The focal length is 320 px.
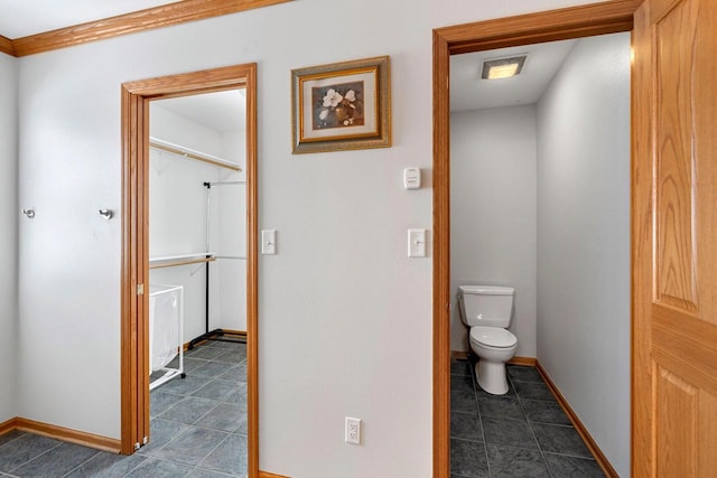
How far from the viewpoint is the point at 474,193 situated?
3221 mm

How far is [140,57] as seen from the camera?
1850 mm

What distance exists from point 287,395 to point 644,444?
143 centimetres

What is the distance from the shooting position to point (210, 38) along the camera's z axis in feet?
5.60

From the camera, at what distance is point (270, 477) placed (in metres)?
1.60

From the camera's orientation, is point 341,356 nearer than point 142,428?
Yes

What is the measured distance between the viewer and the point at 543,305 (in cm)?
286

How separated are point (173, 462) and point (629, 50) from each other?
3089 millimetres

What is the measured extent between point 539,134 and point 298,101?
2433 millimetres

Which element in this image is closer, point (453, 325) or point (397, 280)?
point (397, 280)

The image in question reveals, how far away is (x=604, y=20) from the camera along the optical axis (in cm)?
124

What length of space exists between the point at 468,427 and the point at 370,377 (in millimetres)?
1117

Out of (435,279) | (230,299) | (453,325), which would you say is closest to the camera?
(435,279)

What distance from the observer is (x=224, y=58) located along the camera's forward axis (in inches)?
66.3

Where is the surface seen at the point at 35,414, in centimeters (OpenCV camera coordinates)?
(-209, 114, 210)

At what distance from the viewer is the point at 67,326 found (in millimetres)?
2012

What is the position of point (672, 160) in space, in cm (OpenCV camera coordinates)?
(99, -25, 102)

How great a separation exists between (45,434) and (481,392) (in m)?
3.01

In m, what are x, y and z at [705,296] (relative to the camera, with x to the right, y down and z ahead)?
(0.96, 0.16, 0.90)

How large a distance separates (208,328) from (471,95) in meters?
3.77

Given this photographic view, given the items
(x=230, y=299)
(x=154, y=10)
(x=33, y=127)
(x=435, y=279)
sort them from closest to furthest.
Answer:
(x=435, y=279) → (x=154, y=10) → (x=33, y=127) → (x=230, y=299)

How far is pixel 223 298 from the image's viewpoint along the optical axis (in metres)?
4.00

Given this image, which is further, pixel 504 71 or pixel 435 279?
pixel 504 71
